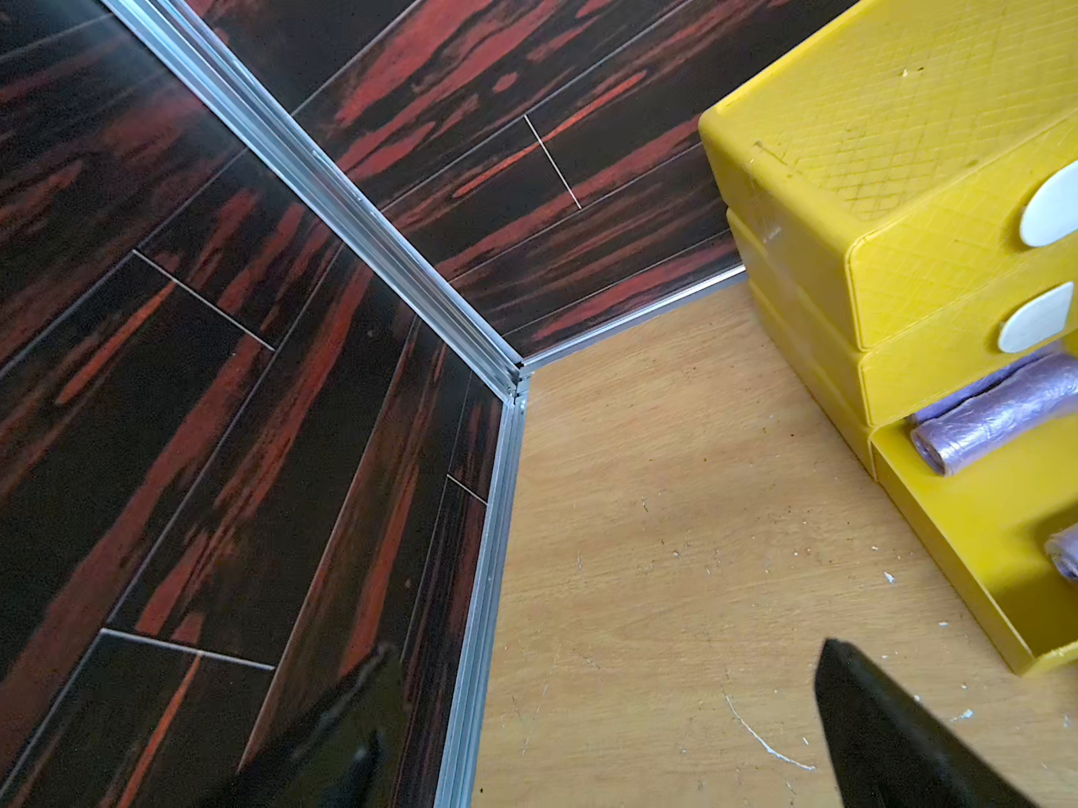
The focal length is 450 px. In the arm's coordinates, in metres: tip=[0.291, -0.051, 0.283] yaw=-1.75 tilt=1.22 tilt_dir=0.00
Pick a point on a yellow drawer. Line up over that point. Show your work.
Yellow drawer: pixel (886, 149)
Spot straight below the gripper: (805, 771)
Error right in the picture ≈ 0.134 m
Error up in the picture ≈ 0.217 m
Picture right, in the arm's axes = (cos(yaw), sin(yaw)) = (cos(-1.75), sin(-1.75)) = (-0.178, -0.984)
Picture up, in the arm's axes = (-sin(yaw), cos(yaw)) = (0.984, -0.178)
Move = error right × picture right + error up × picture up = 0.134 × (-0.178, -0.984) + 0.217 × (0.984, -0.178) = (0.190, -0.170) m
New position = tip + move = (0.291, -0.051) + (0.190, -0.170) = (0.481, -0.221) m
Length of the move = √(0.190² + (-0.170)²) = 0.255 m
Lined up before the move (within 0.02 m)? 0.255 ≥ 0.02, so no
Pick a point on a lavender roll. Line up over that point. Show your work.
Lavender roll: pixel (1048, 388)
Spot straight below the gripper: (805, 771)
Error right in the picture ≈ 0.209 m
Error up in the picture ≈ 0.175 m
Picture right, in the arm's axes = (cos(yaw), sin(yaw)) = (cos(-1.75), sin(-1.75)) = (-0.178, -0.984)
Picture up, in the arm's axes = (-sin(yaw), cos(yaw)) = (0.984, -0.178)
Move = error right × picture right + error up × picture up = 0.209 × (-0.178, -0.984) + 0.175 × (0.984, -0.178) = (0.135, -0.237) m
New position = tip + move = (0.291, -0.051) + (0.135, -0.237) = (0.426, -0.288) m
Length of the move = √(0.135² + (-0.237)²) = 0.273 m
Lined up before the move (within 0.02 m)? 0.273 ≥ 0.02, so no
